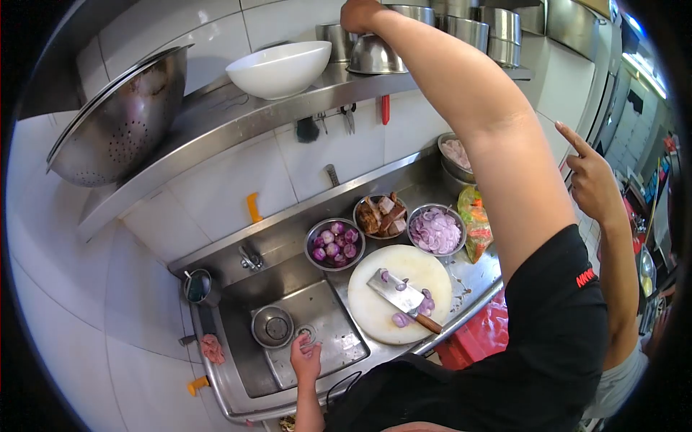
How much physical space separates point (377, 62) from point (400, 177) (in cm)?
73.6

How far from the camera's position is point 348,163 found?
851mm

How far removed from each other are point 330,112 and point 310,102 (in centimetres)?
37.6

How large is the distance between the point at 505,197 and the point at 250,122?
0.326m

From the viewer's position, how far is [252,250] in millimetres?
854

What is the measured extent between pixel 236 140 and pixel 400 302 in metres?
0.660

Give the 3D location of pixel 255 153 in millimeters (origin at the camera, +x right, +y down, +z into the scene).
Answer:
(-286, -159, 645)

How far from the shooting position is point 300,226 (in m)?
1.000

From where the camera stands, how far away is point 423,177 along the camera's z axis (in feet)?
3.532

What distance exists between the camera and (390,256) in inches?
30.82

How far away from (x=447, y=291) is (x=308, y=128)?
70.3cm

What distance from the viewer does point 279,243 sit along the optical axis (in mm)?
938

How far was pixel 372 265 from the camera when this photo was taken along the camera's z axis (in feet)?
2.525

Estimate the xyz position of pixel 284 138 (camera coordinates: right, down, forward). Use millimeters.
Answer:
(-197, -209, 663)

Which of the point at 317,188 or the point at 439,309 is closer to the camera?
the point at 439,309

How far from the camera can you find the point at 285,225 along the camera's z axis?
96.1 cm

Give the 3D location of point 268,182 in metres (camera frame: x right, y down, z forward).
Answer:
(-0.273, -0.075, 0.742)

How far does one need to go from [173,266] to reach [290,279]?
60.1cm

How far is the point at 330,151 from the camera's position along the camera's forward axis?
2.526 feet
